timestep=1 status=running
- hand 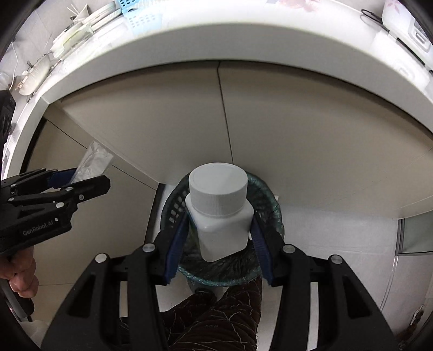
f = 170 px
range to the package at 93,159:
14 cm.
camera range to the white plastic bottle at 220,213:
10 cm.
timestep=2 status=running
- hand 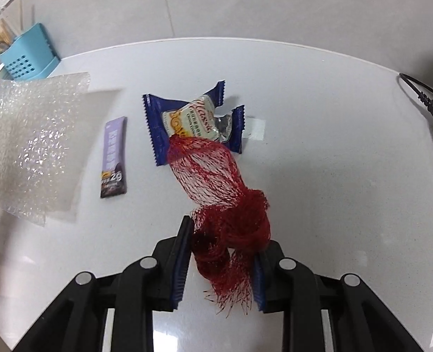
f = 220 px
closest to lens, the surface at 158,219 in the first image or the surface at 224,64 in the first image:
The surface at 224,64 in the first image.
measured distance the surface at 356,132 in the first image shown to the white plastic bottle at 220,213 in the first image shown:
22 cm.
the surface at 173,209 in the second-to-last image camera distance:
41 cm.
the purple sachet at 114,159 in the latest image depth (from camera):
20 cm.
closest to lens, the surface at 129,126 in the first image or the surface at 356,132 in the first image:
The surface at 356,132 in the first image.
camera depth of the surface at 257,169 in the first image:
40 cm.
